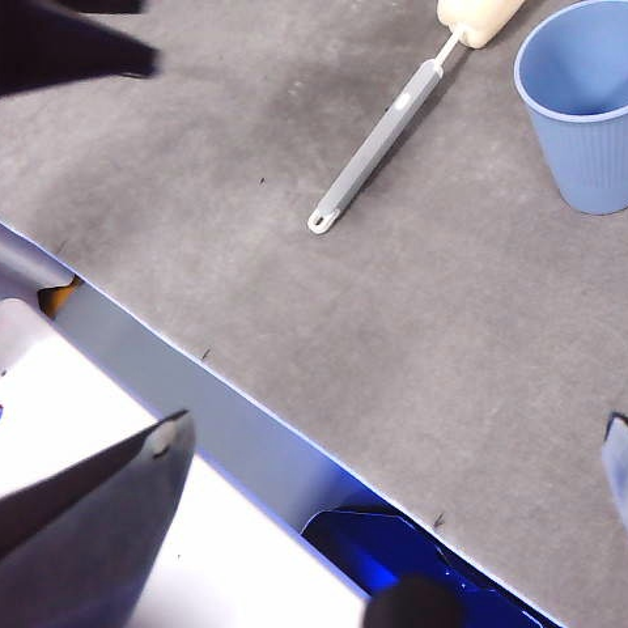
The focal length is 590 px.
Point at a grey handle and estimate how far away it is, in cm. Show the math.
Location: (416, 90)
Edges: (313, 230), (437, 63)
Apparent size = √((437 − 313)² + (230 − 63)²) = 208 px
Actual size ≈ 16.2 cm
Distance = focal length × actual size ÷ apparent size = 590 × 16.2 ÷ 208 = 46.0 cm
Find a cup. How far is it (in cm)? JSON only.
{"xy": [597, 64], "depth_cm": 35.0}
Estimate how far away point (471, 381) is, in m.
0.370
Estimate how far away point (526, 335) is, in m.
0.371
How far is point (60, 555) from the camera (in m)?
0.085
